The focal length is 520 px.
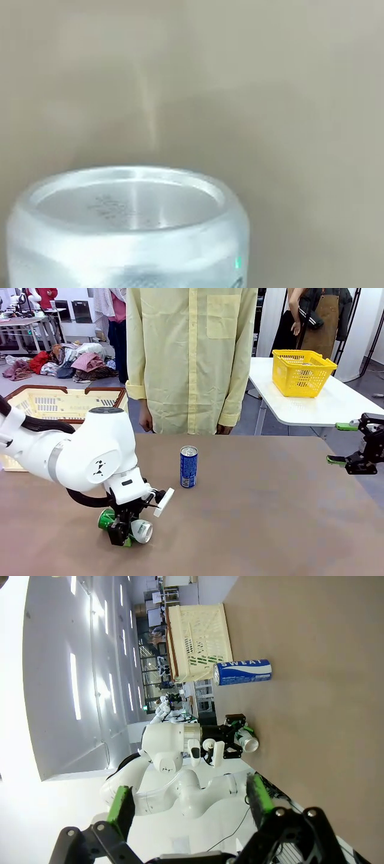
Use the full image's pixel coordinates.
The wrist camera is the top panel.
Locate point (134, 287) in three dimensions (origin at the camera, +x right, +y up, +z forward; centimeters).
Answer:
(-0.9, -2.4, 8.3)

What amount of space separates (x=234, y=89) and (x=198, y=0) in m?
0.03

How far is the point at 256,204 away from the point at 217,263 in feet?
0.18

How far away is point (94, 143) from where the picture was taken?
0.418ft

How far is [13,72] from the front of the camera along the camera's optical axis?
118 mm

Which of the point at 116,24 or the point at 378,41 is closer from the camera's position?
the point at 116,24

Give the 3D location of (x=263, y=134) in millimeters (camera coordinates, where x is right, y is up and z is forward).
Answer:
(20, 3, 141)

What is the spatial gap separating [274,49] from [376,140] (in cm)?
4.5

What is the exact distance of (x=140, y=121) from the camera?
0.13 metres

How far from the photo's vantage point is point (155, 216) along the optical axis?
108 millimetres

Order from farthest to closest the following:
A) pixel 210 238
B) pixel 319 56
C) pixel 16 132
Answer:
pixel 319 56
pixel 16 132
pixel 210 238

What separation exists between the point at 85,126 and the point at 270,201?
0.06 meters

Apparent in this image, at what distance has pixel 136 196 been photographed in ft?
0.36

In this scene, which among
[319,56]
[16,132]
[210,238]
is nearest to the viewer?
[210,238]

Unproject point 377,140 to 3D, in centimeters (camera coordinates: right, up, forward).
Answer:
(5.7, 0.2, 15.3)

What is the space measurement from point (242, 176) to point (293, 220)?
2.3cm

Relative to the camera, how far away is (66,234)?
0.09 meters

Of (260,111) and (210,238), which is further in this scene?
(260,111)

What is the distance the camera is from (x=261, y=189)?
144 millimetres

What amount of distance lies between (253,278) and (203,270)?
0.219ft

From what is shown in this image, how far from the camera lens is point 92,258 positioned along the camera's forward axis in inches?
3.26

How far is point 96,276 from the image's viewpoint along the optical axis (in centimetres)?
8.3
